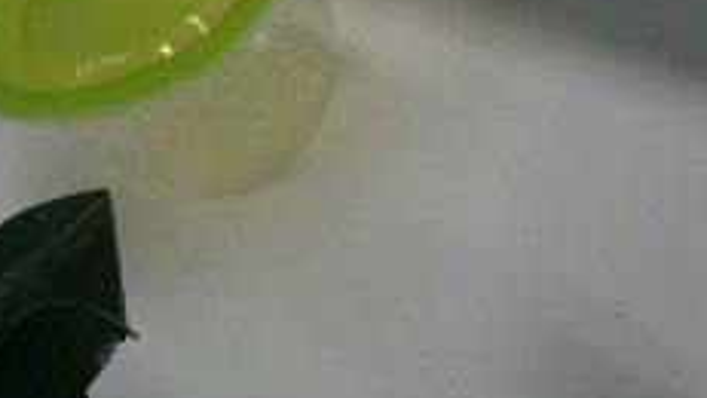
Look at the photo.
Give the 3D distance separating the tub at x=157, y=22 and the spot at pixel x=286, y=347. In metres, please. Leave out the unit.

0.086

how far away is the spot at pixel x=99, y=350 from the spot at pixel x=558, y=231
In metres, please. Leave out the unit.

0.113

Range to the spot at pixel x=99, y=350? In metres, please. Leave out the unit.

0.083

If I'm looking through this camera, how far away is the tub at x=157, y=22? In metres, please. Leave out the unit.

0.162

